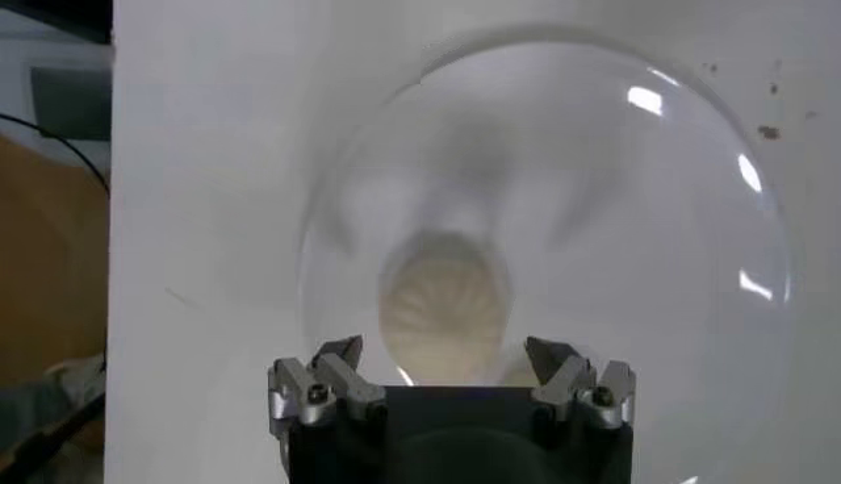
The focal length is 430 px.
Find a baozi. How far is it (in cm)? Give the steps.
Pixel: (443, 305)
Opposite edges: (379, 307), (507, 307)
Span in pixels = 507 - 379 = 128 px
Physical span ~ 8.8 cm
Distance from the camera = focal length * physical span / span in pixels = 430 * 8.8 / 128 = 29.6 cm
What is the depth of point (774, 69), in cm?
28.9
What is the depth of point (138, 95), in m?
0.283
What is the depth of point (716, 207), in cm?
28.6
